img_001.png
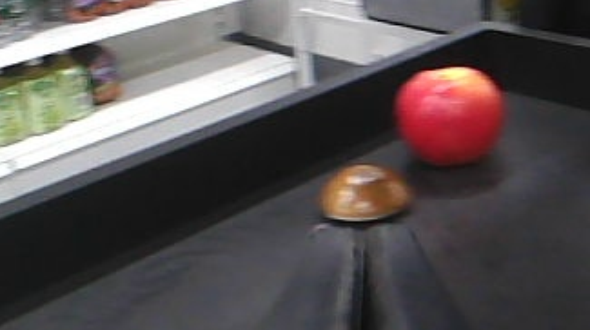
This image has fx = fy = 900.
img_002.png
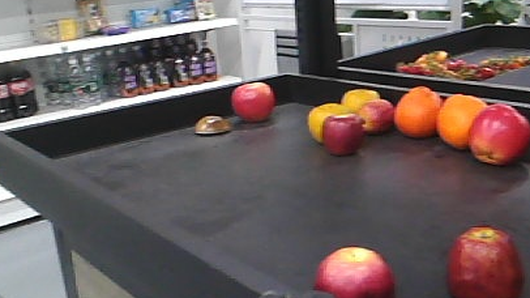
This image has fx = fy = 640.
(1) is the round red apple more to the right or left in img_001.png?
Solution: right
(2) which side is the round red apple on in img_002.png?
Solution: right
